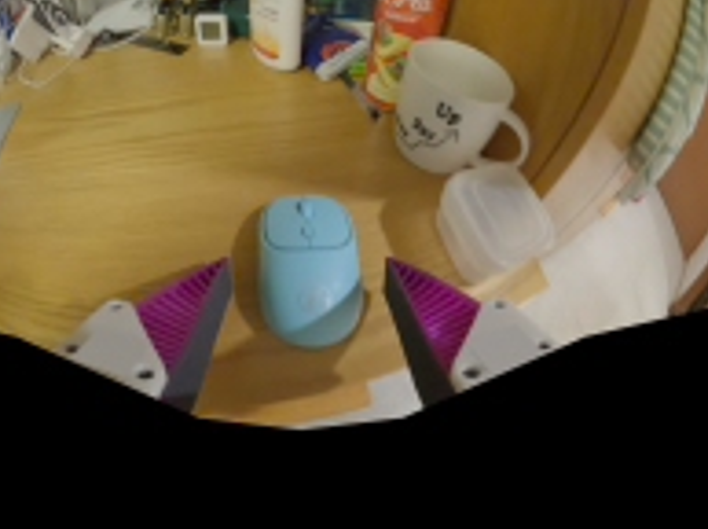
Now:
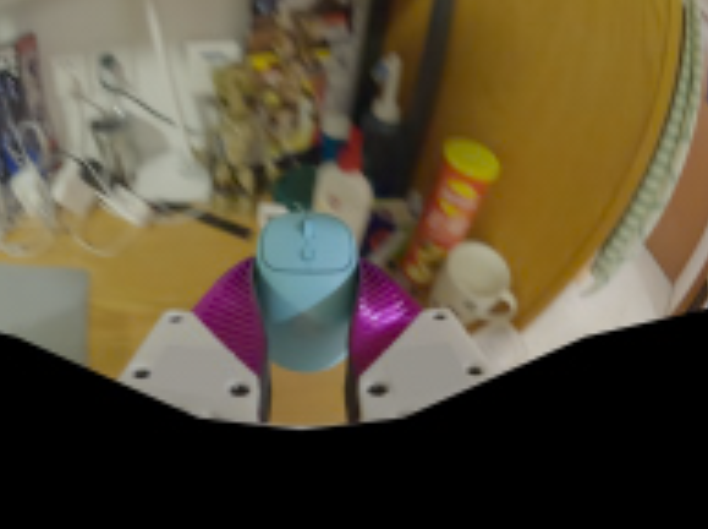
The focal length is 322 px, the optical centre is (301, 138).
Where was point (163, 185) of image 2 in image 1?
[112, 19]
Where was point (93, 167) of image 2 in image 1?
[43, 3]
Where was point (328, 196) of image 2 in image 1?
out of view
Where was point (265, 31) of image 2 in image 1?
out of view
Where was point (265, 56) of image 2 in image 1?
out of view
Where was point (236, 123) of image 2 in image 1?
out of view
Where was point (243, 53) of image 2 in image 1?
out of view
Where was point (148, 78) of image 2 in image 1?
out of view
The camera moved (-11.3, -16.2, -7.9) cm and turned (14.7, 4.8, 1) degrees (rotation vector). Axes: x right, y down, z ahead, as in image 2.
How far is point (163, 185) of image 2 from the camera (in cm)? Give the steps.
Same point in image 1: (112, 19)
Lens distortion: too large to triangulate
Depth ≈ 53.6 cm
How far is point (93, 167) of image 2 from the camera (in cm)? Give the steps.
Same point in image 1: (43, 3)
Lens distortion: too large to triangulate
Depth ≈ 43.1 cm
